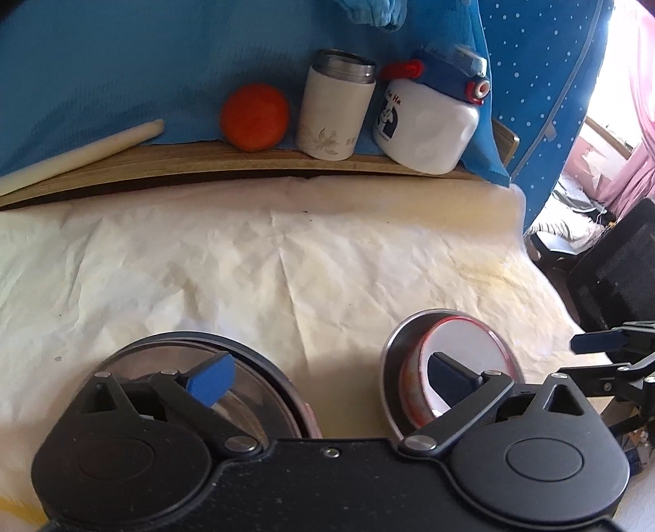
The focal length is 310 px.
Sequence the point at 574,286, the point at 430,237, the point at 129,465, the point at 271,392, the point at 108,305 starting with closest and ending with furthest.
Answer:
the point at 129,465, the point at 271,392, the point at 108,305, the point at 430,237, the point at 574,286

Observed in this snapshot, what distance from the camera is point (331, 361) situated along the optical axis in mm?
231

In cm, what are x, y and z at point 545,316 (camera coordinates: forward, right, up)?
(31.3, 26.7, -3.8)

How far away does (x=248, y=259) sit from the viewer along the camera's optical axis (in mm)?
275

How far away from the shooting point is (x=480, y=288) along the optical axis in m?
0.32

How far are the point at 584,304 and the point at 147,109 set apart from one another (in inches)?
45.00

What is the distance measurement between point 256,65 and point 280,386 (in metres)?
0.28

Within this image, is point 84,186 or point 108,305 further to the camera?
point 84,186

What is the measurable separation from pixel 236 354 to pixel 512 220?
1.287 feet

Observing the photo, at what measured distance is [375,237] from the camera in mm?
332

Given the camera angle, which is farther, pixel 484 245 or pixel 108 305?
pixel 484 245

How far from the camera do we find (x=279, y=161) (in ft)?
0.93

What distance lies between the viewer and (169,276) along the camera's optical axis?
24.4 centimetres

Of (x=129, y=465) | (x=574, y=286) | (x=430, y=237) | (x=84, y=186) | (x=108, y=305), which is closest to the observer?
(x=129, y=465)

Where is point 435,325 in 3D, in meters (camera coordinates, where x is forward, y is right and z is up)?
(0.187, 0.067, -0.026)

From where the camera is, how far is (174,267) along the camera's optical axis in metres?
0.25

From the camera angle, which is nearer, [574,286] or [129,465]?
[129,465]

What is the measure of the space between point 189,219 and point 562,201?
6.879 ft

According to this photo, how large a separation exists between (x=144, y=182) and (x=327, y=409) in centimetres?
29.1

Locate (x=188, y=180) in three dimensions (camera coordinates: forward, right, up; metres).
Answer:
(0.294, -0.154, 0.113)

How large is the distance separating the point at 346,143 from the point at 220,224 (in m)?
0.15

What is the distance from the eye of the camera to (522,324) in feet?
0.97

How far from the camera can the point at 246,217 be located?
1.015 feet
